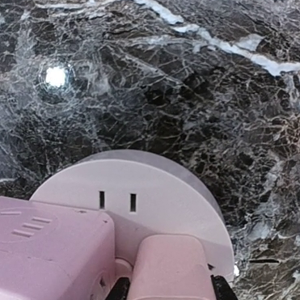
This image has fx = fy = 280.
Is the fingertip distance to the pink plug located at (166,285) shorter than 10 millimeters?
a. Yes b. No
b
